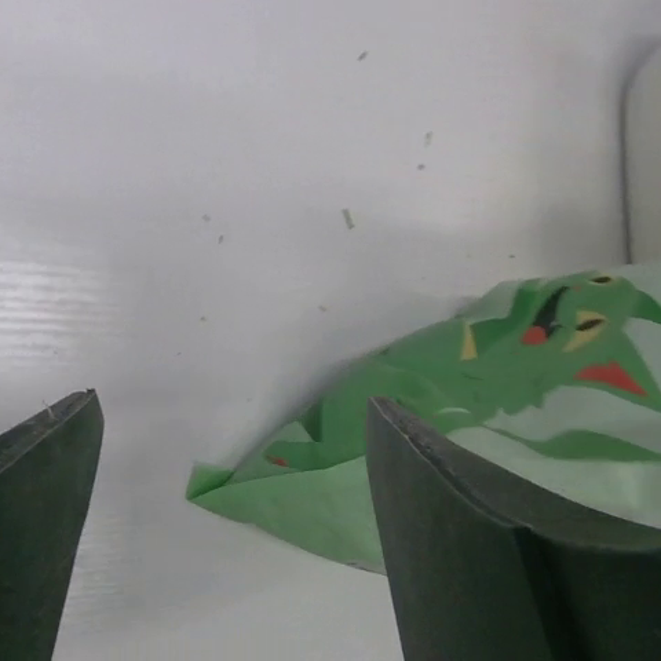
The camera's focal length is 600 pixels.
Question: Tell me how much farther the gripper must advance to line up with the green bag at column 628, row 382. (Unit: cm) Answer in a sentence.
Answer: The remaining forward travel before the fingers are even with the green bag at column 628, row 382 is 4.8 centimeters.

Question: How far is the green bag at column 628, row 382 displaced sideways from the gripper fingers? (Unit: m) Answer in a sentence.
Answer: The TCP must translate sideways to align with the green bag at column 628, row 382, by 0.146 meters to the right.

